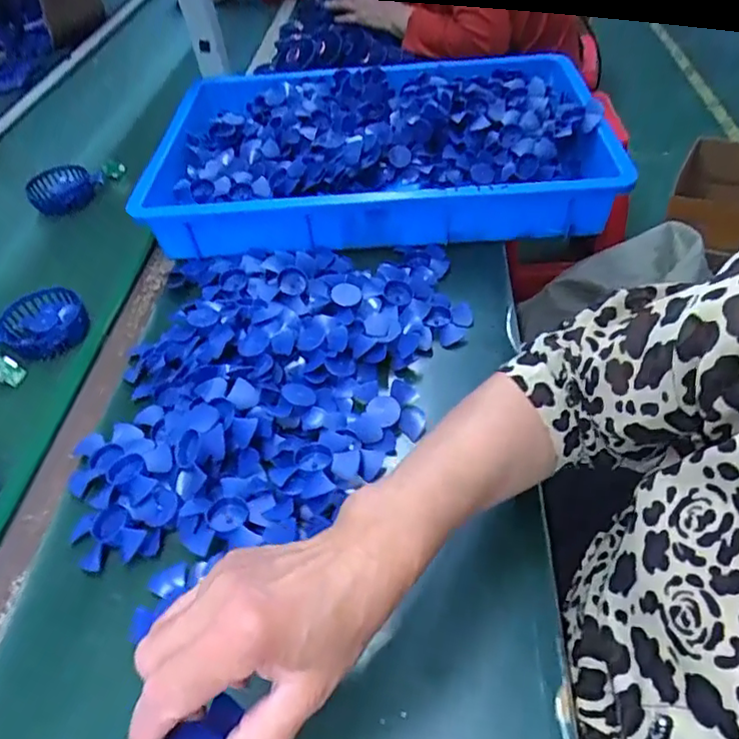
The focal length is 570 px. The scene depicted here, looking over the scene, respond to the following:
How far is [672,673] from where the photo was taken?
0.273 meters

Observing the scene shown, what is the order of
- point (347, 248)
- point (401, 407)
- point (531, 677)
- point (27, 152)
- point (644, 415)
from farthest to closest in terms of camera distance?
1. point (27, 152)
2. point (347, 248)
3. point (401, 407)
4. point (531, 677)
5. point (644, 415)

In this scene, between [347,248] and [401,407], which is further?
[347,248]

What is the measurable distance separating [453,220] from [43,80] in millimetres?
951

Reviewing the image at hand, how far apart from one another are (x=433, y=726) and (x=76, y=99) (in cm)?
113.8

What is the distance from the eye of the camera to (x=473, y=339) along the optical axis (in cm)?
58.2

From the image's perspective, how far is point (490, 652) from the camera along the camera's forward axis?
39.3 centimetres

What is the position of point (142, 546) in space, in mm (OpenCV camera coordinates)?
(-178, 139, 452)

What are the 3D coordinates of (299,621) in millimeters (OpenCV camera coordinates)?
(-30, 109, 250)

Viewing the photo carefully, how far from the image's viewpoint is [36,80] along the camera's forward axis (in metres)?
1.111

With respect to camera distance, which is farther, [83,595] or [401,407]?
[401,407]

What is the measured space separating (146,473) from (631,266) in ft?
3.142

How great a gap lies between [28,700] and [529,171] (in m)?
0.718

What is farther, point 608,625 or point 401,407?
point 401,407

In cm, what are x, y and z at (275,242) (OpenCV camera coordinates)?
(-11.1, -15.0, 67.9)

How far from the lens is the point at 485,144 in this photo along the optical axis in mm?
734

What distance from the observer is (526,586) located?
419 mm

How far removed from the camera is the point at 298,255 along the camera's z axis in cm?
61.2

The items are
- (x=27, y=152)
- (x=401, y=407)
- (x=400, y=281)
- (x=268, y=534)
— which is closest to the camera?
(x=268, y=534)

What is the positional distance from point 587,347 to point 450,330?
232 millimetres

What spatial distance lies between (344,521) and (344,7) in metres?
1.143

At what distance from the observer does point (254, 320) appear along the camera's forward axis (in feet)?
1.842

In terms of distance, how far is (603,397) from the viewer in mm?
351
